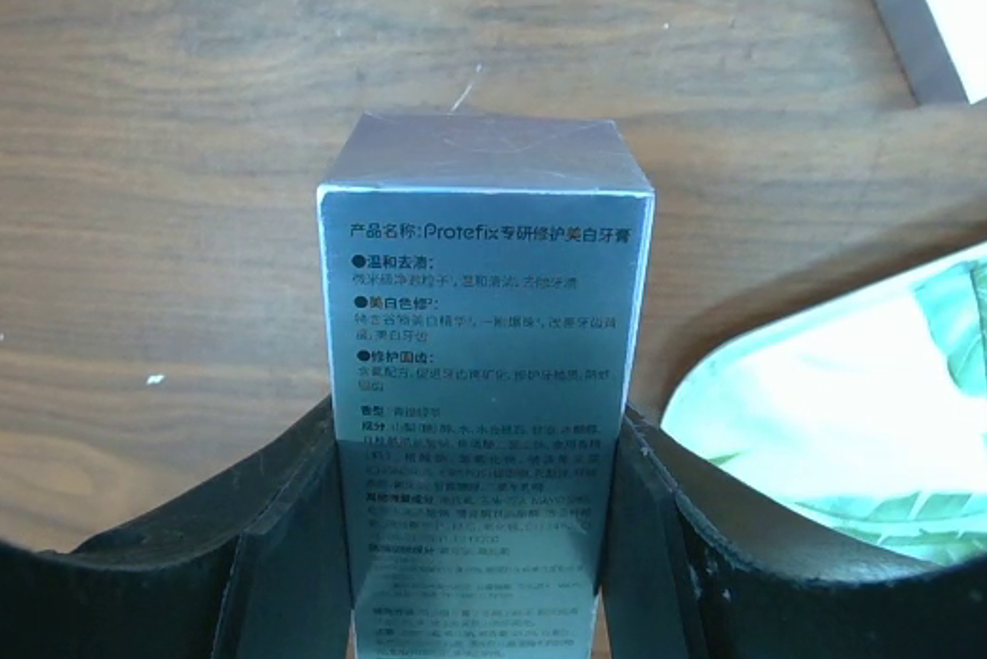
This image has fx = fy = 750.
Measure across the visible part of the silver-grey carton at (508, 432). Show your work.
Actual size: about 4.3 cm
Edge pixels: (334, 432), (618, 432)
Size in the image = 618 - 334 = 284 px
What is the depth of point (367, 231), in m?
0.099
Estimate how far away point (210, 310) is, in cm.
29.1
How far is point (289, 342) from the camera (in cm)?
28.8
